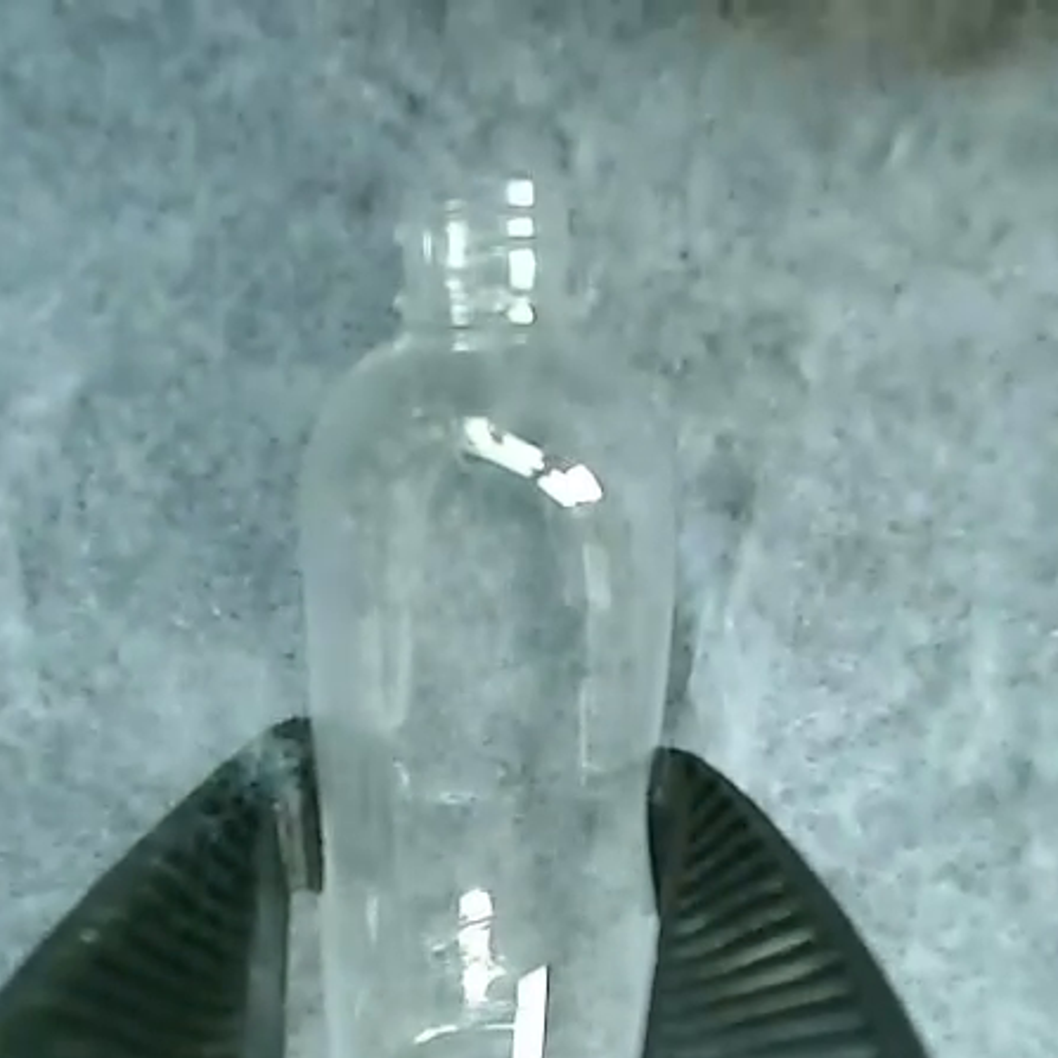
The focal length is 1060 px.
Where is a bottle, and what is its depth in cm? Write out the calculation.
Location: (486, 484)
Edge pixels: (308, 654), (666, 654)
Apparent size = 666 - 308 = 358 px
Real size ≈ 4.4 cm
Distance = focal length * real size / apparent size = 1060 * 4.4 / 358 = 13.0 cm
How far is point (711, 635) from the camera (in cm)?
13.6
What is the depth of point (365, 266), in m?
0.126
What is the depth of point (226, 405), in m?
0.129
